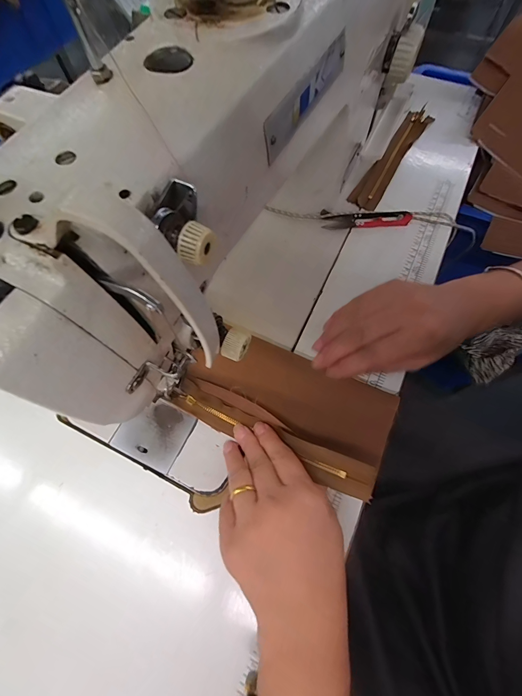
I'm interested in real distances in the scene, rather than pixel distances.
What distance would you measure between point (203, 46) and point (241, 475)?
0.843 feet

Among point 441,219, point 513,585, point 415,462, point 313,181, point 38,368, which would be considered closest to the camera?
point 38,368

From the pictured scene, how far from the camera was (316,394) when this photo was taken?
0.304 metres

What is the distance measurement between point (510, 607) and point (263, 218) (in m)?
0.443

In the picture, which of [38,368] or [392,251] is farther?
[392,251]

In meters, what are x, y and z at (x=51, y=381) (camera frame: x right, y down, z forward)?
(-0.075, 0.012, 0.112)

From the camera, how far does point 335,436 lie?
0.290 meters

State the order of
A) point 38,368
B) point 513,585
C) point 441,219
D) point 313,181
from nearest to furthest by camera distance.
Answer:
point 38,368 < point 513,585 < point 313,181 < point 441,219

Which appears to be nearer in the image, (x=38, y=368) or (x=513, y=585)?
(x=38, y=368)

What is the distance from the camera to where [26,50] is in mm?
889

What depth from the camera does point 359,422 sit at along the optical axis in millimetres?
291

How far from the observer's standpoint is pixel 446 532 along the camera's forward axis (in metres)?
0.362

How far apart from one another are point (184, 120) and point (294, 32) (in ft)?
0.282

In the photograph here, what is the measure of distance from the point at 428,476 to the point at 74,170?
1.607 feet

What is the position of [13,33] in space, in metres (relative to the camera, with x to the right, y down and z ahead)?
(-0.670, -0.852, 0.846)

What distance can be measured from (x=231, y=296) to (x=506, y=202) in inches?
17.09

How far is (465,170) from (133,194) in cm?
48.4

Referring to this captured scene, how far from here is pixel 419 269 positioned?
14.31 inches

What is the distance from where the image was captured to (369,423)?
0.290 meters

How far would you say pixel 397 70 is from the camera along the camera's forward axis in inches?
11.63

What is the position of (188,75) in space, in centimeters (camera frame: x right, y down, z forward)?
(-3.2, -11.9, 13.7)

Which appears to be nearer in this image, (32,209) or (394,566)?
(32,209)

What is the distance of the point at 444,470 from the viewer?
42.4 cm
